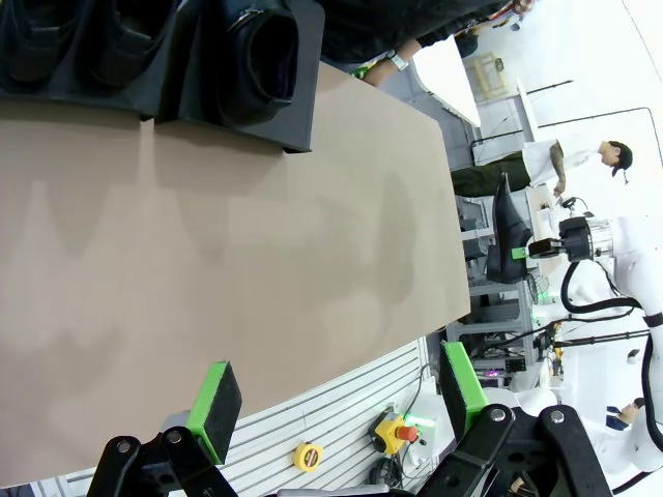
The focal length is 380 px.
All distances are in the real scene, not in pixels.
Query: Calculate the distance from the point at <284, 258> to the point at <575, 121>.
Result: I get 430 centimeters.
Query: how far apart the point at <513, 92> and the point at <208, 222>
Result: 455 centimeters
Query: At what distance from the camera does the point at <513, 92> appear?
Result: That's 389 centimeters.
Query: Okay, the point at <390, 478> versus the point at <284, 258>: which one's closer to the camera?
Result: Going with the point at <284, 258>.
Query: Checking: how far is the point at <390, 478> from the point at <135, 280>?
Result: approx 82 centimeters
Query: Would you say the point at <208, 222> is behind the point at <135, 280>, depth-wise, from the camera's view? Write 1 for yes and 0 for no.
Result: 1
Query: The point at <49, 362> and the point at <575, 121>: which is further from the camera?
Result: The point at <575, 121>, it's more distant.
